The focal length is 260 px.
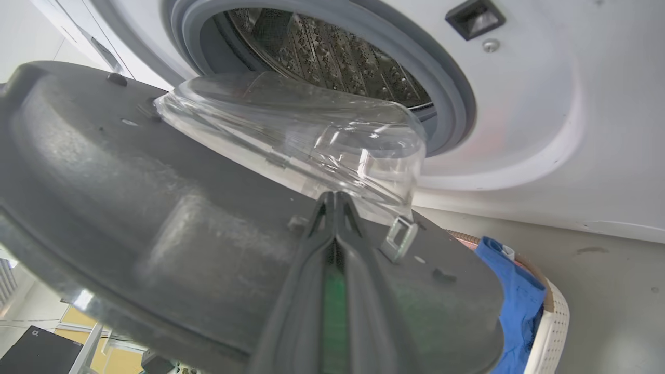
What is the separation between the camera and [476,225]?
1.819 feet

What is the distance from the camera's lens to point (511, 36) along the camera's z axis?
137 mm

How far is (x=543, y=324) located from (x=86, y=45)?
711mm

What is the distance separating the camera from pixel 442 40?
16.1cm

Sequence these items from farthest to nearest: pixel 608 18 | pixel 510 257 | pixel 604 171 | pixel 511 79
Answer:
1. pixel 510 257
2. pixel 604 171
3. pixel 511 79
4. pixel 608 18

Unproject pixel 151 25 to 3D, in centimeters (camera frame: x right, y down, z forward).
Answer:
(-18.0, -15.9, 25.1)

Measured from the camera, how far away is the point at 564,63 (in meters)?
0.136

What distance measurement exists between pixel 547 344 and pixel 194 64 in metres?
0.553

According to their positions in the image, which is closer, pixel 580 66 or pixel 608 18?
pixel 608 18

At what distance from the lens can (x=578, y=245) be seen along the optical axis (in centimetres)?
42.5

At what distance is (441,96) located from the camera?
0.214 metres

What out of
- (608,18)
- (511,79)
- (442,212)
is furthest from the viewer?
(442,212)

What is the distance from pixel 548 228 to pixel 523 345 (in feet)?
0.802

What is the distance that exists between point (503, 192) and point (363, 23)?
30.2 cm

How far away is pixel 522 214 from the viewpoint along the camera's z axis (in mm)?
417

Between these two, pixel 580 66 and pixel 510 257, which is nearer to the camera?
pixel 580 66

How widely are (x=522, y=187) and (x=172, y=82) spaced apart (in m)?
0.487

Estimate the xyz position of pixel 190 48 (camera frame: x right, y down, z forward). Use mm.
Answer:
(-149, -145, 269)

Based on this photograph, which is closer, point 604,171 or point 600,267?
point 604,171

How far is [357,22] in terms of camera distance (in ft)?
0.546

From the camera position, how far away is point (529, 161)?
0.853 feet

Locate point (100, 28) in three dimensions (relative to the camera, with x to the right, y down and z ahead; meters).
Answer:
(-0.252, -0.171, 0.268)

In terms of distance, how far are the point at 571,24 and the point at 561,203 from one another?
0.290 meters
